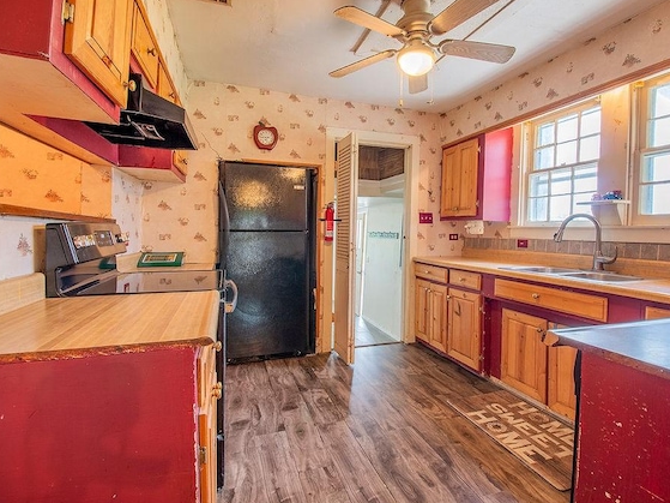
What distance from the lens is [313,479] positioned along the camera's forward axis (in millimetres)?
1719

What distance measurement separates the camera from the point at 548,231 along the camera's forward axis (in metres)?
2.90

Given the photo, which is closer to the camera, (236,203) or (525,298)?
(525,298)

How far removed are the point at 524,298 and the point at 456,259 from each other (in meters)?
1.14

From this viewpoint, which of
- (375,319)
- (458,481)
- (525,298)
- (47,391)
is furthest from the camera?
(375,319)

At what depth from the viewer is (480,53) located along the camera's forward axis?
2.00 meters

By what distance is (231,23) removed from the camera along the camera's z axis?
233 centimetres

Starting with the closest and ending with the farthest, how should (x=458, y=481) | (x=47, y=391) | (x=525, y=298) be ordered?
(x=47, y=391)
(x=458, y=481)
(x=525, y=298)

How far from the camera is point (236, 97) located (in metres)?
3.31

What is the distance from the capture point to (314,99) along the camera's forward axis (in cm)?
351

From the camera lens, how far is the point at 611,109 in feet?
7.85

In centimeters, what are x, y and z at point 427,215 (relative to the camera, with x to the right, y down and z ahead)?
(96, -37, 382)

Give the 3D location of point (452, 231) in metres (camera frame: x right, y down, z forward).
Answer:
(1.25, -0.22, 3.91)

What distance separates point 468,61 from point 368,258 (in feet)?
9.19

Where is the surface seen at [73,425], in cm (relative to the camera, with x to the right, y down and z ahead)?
(-56, 38, 84)

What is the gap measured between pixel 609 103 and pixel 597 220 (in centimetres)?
77

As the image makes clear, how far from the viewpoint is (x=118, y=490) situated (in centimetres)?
87

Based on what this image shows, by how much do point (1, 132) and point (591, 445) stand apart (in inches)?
90.2

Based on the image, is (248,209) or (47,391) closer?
(47,391)

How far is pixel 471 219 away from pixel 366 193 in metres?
1.78

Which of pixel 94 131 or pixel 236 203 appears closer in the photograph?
pixel 94 131

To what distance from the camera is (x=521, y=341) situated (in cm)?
245

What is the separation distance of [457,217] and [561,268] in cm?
108
